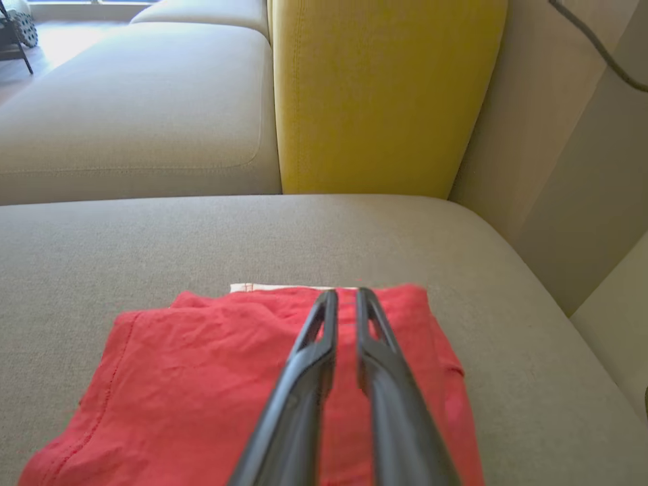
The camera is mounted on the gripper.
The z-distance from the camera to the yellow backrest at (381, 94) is 478 mm.
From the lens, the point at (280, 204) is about 445 mm away.
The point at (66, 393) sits 224 mm from the camera.
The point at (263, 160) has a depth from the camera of 624 mm.
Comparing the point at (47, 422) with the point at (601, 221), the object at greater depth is the point at (601, 221).
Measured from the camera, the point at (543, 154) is 405 mm away.
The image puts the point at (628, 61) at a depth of 310 mm.
